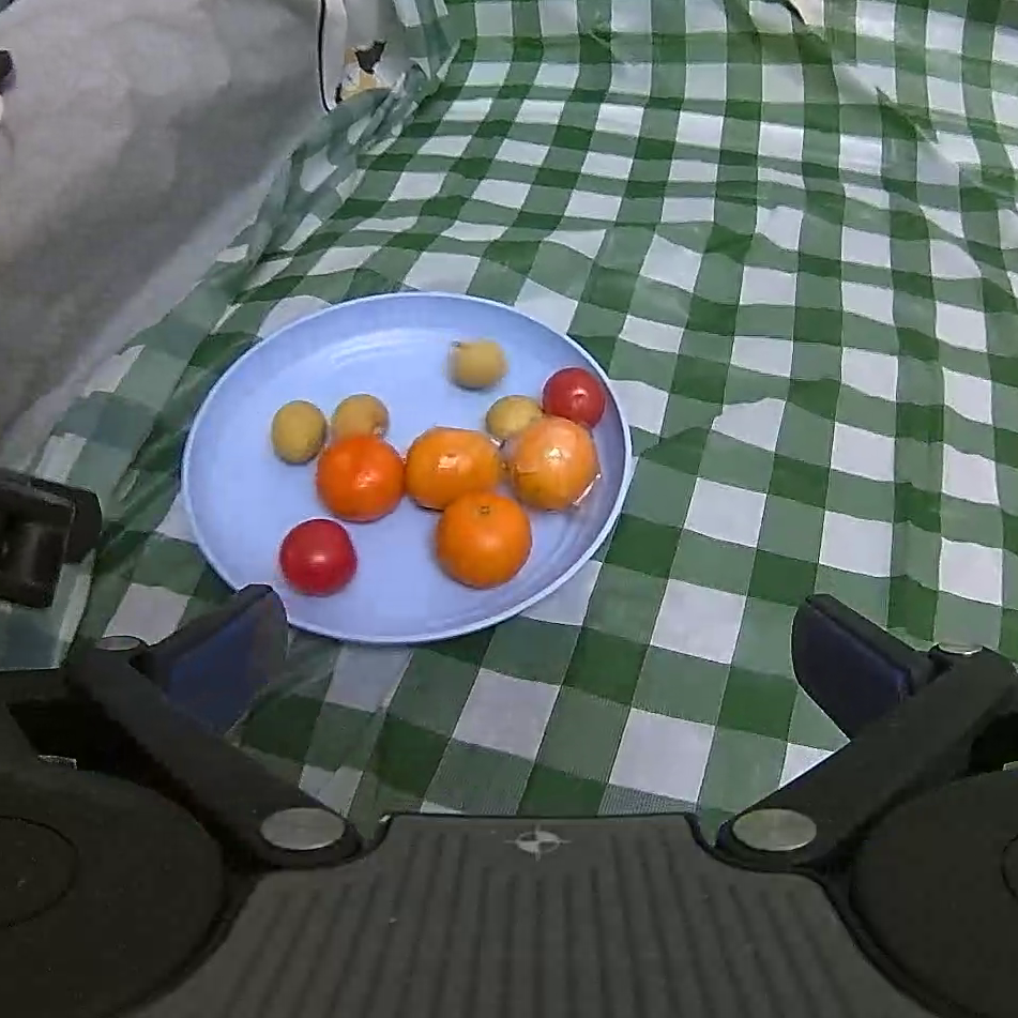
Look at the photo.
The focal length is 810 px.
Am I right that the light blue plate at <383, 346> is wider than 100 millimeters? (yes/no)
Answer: Yes
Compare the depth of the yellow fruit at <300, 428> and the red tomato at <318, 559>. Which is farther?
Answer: The farther one is the yellow fruit.
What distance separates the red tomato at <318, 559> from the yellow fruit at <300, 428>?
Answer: The distance is about 7.2 centimeters.
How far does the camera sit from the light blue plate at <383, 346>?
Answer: It's roughly 40.4 centimeters from the lens.
